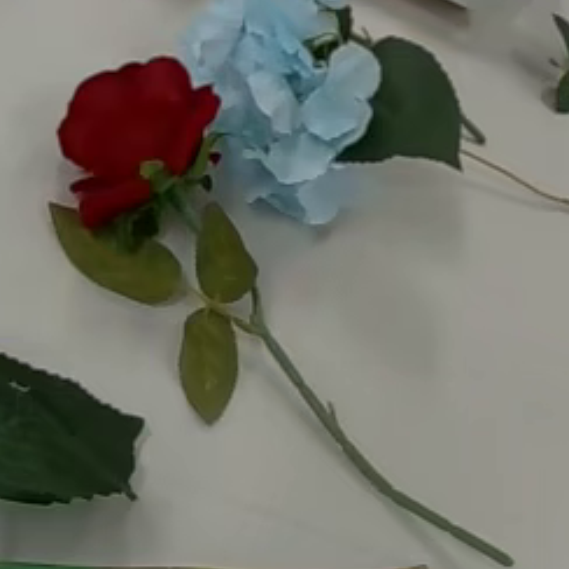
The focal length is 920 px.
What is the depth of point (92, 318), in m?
0.432
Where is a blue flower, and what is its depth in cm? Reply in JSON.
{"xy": [278, 68], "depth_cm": 47.8}
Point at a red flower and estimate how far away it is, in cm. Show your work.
Location: (113, 129)
Edges: (72, 163), (214, 92)
Size in pixels = sqrt((214 - 72)^2 + (163 - 92)^2) = 159 px
Real size ≈ 7.8 cm
Depth = focal length * real size / size in pixels = 920 * 7.8 / 159 = 45.1 cm
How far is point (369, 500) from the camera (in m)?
0.431
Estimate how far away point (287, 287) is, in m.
0.493
